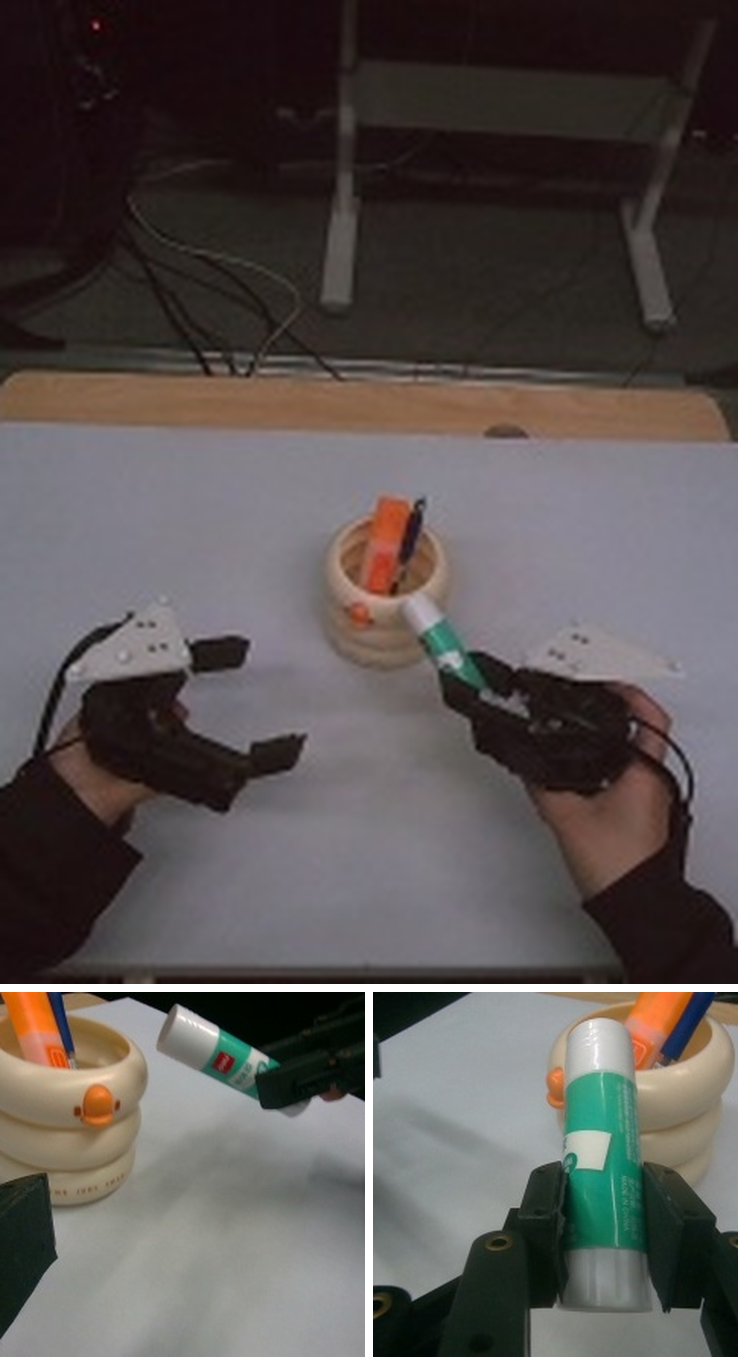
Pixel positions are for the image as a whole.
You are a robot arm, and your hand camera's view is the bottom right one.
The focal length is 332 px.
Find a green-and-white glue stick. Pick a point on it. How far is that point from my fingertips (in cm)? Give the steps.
Where the fingertips would meet: pixel (594, 1193), depth ≈ 11.2 cm
Green-and-white glue stick: pixel (603, 1182), depth ≈ 8.1 cm
Forward = object depth - fingertip depth = 8.1 - 11.2 = -3.1 cm
Right of the fingertips ≈ 0.0 cm
Down from the fingertips ≈ -0.4 cm
Straight-line distance = √(forward² + right² + down²) = √((-3.1)² + 0.0² + (-0.4)²) = 3.1 cm
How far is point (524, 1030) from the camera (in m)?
0.422
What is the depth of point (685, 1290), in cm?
7.0
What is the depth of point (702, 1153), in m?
0.203
